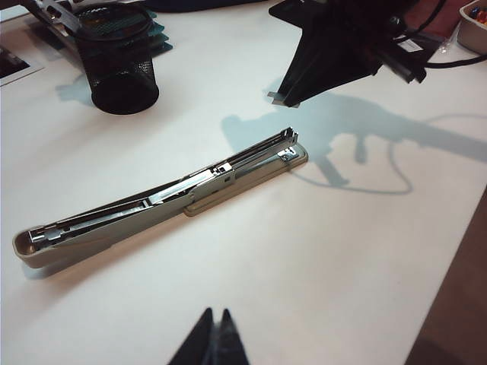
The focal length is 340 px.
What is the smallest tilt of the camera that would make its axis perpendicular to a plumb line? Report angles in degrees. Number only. 50
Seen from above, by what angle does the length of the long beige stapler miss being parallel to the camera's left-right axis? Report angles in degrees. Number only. 32
